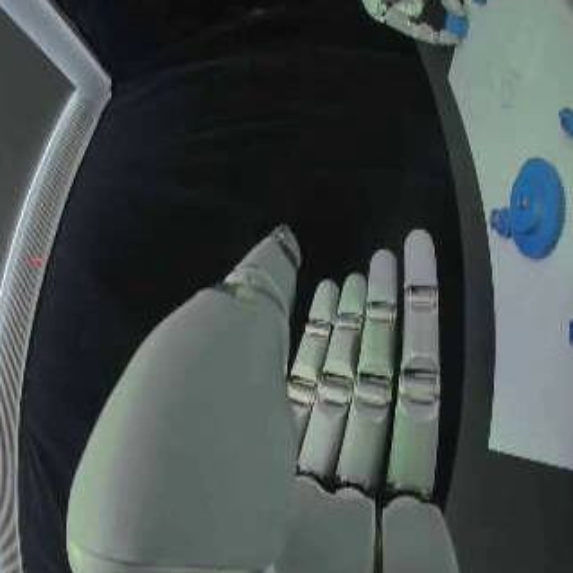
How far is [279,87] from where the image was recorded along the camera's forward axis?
84.2cm

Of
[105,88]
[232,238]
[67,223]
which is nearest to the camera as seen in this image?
[232,238]

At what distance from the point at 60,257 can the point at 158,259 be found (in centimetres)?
70.3

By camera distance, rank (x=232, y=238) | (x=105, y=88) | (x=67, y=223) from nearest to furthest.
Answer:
(x=232, y=238), (x=67, y=223), (x=105, y=88)

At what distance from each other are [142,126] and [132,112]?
247 mm

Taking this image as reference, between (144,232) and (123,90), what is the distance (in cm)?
127.0

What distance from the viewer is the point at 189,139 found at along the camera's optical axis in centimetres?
85.4

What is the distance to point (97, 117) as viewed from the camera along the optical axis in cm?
123.8

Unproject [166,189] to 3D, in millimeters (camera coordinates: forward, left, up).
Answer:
(785, 415, 289)

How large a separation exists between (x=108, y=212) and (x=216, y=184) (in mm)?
519

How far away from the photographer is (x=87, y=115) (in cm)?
117.0

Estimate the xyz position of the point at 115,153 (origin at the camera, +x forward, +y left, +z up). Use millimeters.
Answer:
(983, 822, 573)

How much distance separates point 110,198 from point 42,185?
60.2cm

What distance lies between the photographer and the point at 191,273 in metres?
0.649

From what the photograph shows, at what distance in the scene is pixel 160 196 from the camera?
2.554ft

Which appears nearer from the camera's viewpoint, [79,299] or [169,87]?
[79,299]

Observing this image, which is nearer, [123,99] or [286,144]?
[286,144]

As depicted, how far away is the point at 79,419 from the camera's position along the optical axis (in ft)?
1.838

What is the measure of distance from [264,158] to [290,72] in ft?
1.340

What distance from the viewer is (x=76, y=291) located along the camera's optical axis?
2.418 feet

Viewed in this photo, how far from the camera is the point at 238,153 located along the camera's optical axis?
759 mm

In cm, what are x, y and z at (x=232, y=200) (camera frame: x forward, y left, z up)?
(69.4, 15.2, 20.4)
